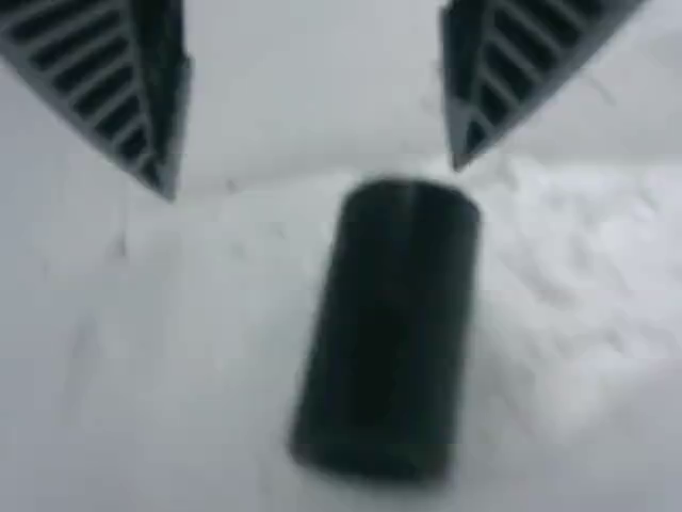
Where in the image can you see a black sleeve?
(390, 331)

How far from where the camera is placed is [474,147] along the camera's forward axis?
0.345 ft
